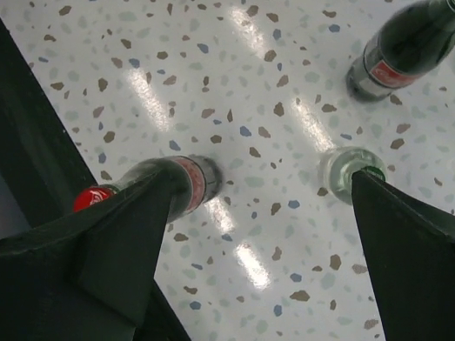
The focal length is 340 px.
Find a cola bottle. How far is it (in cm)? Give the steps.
Position in the image: (418, 36)
Edge pixels: (403, 8), (447, 52)
Span in pixels = √((447 - 403)² + (52 - 8)²) = 62 px
Physical span ≈ 5.0 cm
Depth = focal length · physical span / span in pixels = 340 · 5.0 / 62 = 27.4 cm
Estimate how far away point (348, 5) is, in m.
0.484
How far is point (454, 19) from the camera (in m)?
0.224
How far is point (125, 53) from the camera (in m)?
0.498
